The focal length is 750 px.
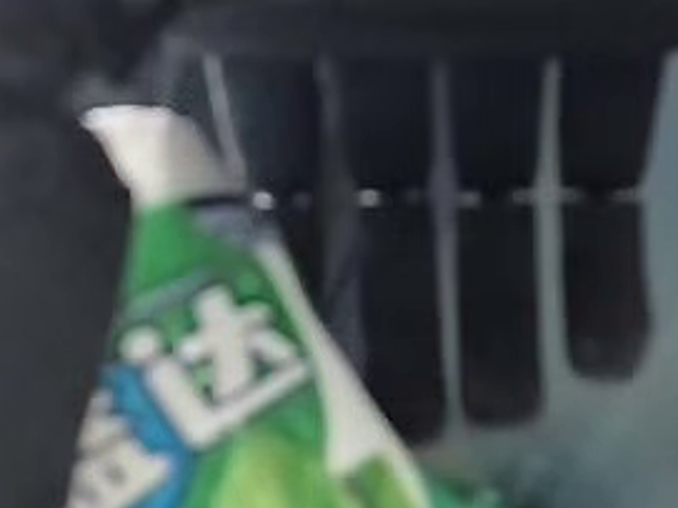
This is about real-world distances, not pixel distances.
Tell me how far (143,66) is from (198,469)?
3.7 cm

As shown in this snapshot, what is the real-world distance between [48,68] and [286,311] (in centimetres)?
3.3

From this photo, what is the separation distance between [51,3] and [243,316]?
33 millimetres

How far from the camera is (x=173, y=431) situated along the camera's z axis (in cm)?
7.6

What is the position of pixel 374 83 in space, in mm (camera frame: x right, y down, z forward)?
(4, -21, 94)

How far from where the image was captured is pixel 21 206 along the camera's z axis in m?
0.058

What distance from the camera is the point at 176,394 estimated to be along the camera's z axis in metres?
0.076

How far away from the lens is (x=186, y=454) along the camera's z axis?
0.075 meters

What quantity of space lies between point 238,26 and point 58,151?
2.1cm

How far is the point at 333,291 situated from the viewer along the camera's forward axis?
0.102 meters

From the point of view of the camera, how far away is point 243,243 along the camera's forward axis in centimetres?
8.2

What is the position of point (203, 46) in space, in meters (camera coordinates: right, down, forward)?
(-0.012, -0.020, 0.073)

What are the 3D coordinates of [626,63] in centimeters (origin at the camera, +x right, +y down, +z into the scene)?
(3.4, -2.3, 8.4)

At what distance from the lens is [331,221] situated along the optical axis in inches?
4.07

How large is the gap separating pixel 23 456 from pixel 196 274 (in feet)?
0.081

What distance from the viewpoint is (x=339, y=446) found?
76 mm

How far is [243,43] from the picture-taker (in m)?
0.073
